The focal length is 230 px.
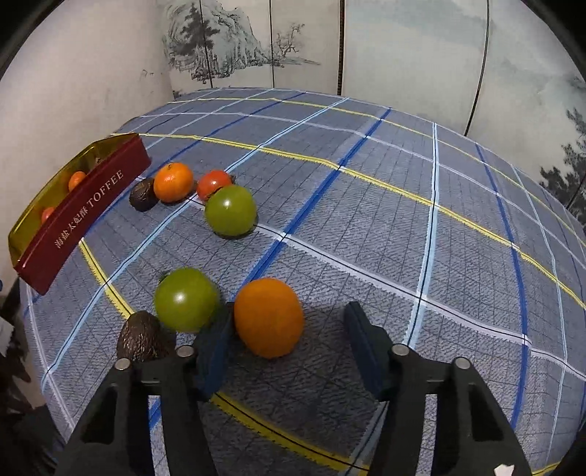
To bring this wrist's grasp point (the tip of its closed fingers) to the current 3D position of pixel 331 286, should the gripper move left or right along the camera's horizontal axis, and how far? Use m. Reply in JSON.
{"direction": "right", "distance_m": 0.024}

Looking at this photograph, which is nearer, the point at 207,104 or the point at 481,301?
the point at 481,301

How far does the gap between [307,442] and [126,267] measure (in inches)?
6.97

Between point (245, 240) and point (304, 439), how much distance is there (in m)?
0.134

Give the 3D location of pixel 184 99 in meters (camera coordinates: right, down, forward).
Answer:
(-0.338, -0.475, 0.539)

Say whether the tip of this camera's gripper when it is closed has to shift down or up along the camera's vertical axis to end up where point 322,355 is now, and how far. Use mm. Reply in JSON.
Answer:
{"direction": "down", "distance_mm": 21}

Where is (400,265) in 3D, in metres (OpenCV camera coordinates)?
(0.077, 0.012, 0.145)

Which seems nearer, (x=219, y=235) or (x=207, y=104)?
(x=219, y=235)

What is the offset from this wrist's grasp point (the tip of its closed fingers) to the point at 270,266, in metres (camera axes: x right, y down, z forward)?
(-0.015, -0.025, 0.018)

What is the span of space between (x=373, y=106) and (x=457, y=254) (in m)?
0.403

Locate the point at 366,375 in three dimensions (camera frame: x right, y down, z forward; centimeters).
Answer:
(2.9, 4.9, 7.5)

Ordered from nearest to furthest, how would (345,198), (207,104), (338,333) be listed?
(338,333) → (345,198) → (207,104)

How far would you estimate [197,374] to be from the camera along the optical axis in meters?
0.065

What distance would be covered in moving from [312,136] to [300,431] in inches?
12.16

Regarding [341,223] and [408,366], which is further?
[341,223]

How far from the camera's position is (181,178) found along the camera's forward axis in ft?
0.592

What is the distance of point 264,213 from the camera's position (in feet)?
0.588

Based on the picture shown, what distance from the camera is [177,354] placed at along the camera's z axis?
6.9 cm

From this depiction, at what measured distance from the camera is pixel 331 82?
707 millimetres

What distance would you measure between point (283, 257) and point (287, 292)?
1.92 inches

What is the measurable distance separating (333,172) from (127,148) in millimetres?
252

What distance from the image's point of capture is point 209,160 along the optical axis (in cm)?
24.3

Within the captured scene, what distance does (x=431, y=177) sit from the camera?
0.218 meters

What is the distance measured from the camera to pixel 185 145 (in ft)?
0.921

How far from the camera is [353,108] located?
0.371m

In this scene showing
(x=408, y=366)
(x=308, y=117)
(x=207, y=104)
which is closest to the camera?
(x=408, y=366)

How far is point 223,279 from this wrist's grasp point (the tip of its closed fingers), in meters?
0.050
